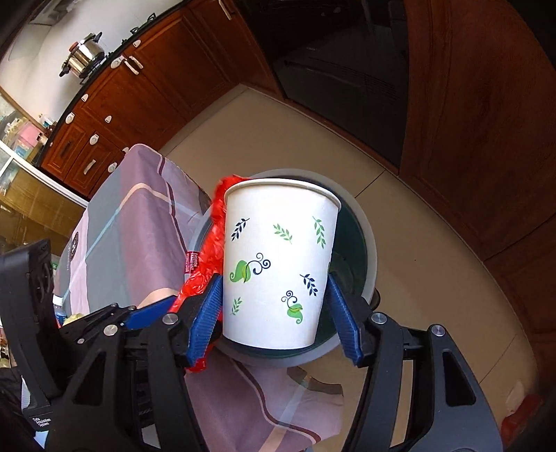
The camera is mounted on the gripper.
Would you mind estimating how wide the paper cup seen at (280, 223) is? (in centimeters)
About 5.5 cm
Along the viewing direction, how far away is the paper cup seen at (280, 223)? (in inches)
About 3.9 in
